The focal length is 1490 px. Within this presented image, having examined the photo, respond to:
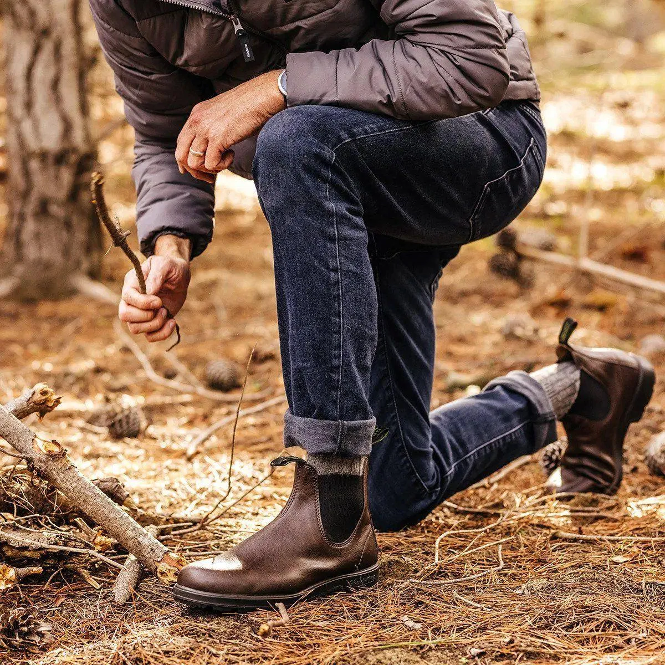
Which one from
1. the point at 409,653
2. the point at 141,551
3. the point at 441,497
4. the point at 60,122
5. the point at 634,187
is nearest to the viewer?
the point at 409,653

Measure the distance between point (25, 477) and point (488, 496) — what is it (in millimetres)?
1531

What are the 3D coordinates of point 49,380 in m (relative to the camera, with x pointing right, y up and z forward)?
(-1.23, -0.21, 6.46)

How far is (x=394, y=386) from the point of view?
3771 millimetres

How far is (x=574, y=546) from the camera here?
3.64 meters

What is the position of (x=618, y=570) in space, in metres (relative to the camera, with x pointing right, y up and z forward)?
(0.63, -0.52, 3.29)

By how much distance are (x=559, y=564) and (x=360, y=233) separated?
3.15ft

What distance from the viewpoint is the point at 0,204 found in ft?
36.4

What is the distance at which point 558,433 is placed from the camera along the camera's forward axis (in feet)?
17.6

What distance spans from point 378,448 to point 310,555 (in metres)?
0.88

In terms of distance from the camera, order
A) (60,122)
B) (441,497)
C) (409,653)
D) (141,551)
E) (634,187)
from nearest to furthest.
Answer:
1. (409,653)
2. (141,551)
3. (441,497)
4. (60,122)
5. (634,187)

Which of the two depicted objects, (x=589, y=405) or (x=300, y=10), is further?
(x=589, y=405)

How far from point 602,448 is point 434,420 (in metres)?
0.54

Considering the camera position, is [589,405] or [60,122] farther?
[60,122]

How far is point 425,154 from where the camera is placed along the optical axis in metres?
3.08

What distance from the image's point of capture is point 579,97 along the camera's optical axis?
48.1 feet

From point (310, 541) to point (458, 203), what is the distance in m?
0.84

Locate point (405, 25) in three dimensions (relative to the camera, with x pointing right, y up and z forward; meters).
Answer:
(0.14, 0.61, 2.97)

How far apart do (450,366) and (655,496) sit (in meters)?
2.35

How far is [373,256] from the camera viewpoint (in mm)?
3518

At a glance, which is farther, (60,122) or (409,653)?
(60,122)

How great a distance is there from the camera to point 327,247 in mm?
2881

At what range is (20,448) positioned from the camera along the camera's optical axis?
300 centimetres
